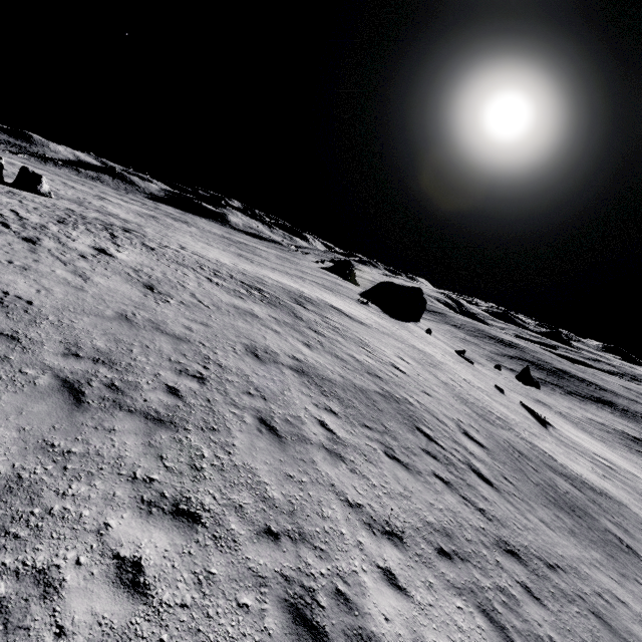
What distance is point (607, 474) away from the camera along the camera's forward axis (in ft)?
70.3

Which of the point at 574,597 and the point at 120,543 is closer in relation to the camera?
the point at 120,543

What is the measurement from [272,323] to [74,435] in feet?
36.9

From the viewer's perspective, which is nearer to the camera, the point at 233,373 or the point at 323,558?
the point at 323,558

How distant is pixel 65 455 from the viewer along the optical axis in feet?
16.3

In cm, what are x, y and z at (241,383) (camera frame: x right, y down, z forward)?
(-230, 181, 924)

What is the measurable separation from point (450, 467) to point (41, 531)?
1054 cm

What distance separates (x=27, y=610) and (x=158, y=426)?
3226mm

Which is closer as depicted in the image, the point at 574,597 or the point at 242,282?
the point at 574,597

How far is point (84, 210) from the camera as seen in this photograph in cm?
3303

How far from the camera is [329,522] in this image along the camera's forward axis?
5.98 m

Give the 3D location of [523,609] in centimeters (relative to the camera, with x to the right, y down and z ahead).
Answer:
(418, 596, 663)

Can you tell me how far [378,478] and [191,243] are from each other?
123 ft

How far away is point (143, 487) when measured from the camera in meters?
5.04

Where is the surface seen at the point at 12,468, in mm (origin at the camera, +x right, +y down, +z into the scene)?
(-4302, 2063, 4477)

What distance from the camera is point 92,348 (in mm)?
7836

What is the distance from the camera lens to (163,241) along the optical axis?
28312 mm

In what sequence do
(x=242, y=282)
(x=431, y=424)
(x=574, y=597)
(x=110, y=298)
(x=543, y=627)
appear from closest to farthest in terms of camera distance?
(x=543, y=627) → (x=574, y=597) → (x=110, y=298) → (x=431, y=424) → (x=242, y=282)

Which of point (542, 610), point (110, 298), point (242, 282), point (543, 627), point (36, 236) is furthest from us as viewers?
point (242, 282)

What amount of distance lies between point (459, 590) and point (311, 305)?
20577mm

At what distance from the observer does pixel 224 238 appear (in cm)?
7694

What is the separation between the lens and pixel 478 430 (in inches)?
612

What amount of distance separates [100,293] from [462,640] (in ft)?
42.6
